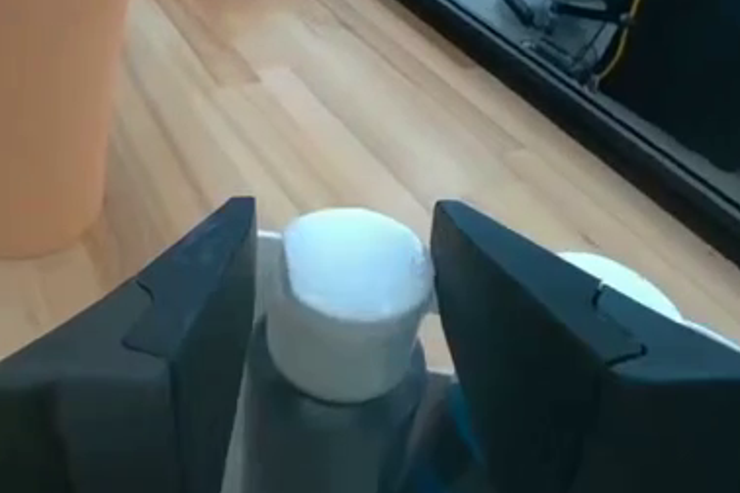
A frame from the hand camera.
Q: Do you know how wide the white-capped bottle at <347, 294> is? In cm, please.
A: 2.4 centimeters
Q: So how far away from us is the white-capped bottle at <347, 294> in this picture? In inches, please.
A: 3.9 inches
